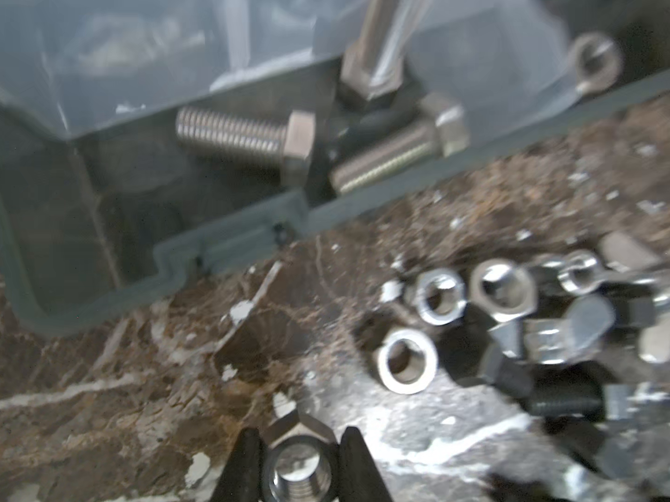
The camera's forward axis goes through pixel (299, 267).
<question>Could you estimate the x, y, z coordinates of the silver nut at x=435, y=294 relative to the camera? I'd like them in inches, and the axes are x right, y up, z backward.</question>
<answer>2.4, -0.4, -5.3</answer>
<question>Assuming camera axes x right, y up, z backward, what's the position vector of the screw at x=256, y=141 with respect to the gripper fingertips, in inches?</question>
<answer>-0.5, 3.7, -0.6</answer>
